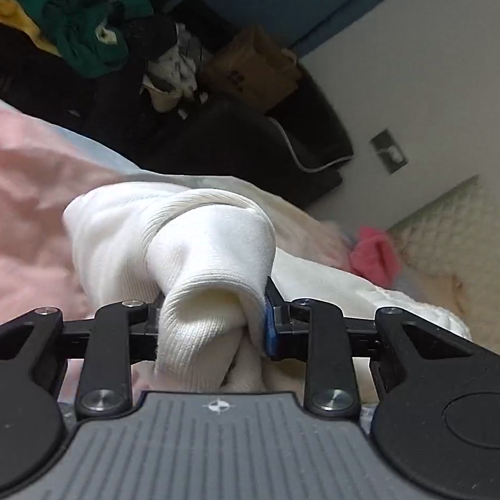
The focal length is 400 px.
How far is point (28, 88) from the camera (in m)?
0.815
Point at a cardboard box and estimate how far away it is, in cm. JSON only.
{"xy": [253, 70], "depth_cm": 134.4}
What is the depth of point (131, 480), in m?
0.043
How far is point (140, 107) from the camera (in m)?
1.021
